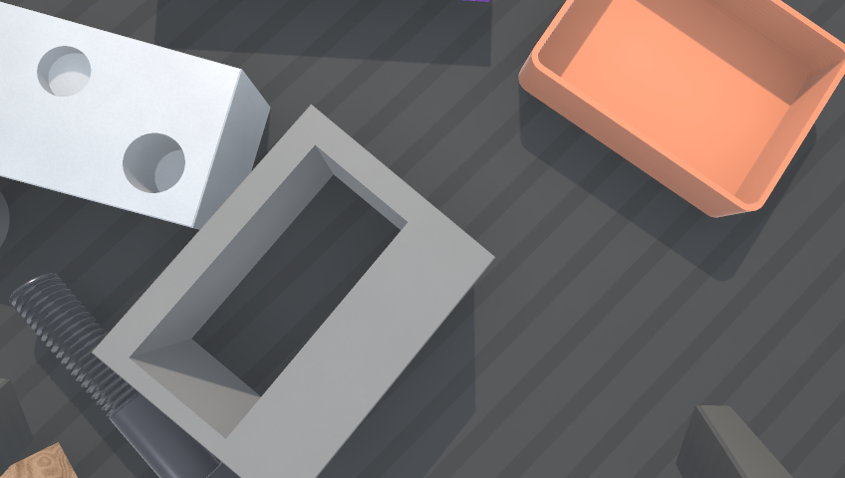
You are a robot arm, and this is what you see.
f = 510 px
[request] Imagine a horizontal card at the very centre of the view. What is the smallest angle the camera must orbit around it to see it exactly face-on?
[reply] 5°
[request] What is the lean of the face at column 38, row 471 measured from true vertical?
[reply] 0°
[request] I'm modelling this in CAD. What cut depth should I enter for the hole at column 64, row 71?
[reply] 6 mm
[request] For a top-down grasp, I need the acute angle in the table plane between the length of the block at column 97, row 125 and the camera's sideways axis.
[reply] 15°
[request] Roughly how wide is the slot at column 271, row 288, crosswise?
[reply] 44 mm
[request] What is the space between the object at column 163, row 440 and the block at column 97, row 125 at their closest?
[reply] 34 mm
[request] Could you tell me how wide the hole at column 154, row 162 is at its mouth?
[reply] 23 mm
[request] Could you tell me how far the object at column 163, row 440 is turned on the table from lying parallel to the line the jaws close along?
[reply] 46°
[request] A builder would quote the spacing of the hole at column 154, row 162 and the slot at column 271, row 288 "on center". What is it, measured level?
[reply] 66 mm
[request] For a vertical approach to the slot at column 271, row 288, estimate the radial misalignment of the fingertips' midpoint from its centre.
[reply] 42 mm
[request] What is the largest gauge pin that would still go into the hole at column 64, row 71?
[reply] 20 mm
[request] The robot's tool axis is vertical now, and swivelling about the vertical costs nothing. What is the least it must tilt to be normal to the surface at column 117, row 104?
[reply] 0°
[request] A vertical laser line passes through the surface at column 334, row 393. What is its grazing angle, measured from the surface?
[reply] 90°
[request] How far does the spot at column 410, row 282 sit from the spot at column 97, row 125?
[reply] 132 mm
